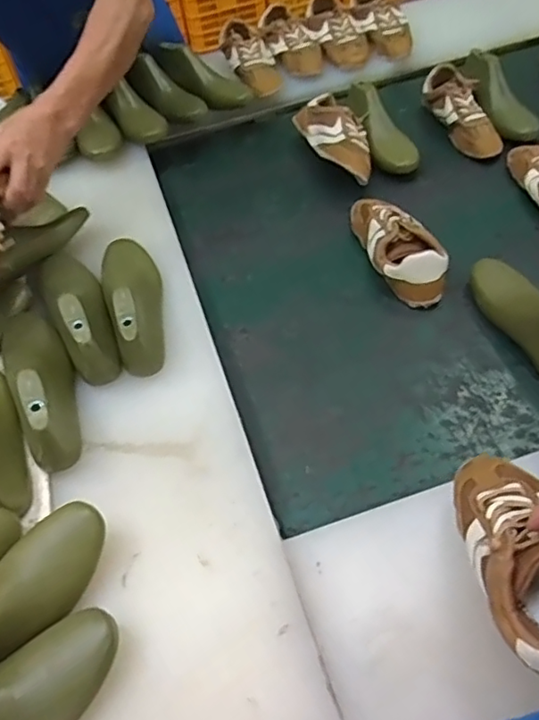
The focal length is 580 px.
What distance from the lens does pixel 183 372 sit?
2.437ft

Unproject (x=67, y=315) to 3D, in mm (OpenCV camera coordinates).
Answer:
(-247, -54, 705)

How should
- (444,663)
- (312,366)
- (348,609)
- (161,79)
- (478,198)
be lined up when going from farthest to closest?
(161,79) > (478,198) > (312,366) > (348,609) > (444,663)

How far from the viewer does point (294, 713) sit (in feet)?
1.65

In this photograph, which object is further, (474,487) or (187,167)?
(187,167)

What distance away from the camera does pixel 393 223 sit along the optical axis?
84.1cm

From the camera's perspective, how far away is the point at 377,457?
26.94 inches

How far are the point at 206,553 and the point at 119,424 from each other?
202 millimetres

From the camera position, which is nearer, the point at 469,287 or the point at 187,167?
the point at 469,287

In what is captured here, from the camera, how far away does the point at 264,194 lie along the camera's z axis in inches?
40.15

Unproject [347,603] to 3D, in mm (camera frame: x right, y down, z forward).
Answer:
(73, 228, 541)

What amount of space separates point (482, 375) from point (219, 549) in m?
0.40

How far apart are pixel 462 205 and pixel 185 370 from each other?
1.988 feet

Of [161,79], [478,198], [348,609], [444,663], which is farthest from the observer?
[161,79]

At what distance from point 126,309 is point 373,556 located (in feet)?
1.32

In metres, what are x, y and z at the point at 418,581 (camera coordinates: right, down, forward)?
(0.137, 0.204, 0.530)

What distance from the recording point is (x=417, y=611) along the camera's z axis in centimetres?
51.6

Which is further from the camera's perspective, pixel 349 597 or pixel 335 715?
pixel 349 597

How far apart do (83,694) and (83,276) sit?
0.54 metres

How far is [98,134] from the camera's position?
1.05 meters

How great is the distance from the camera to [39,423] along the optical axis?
616 millimetres

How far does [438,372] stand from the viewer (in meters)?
0.76

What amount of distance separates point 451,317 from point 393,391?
6.00 inches
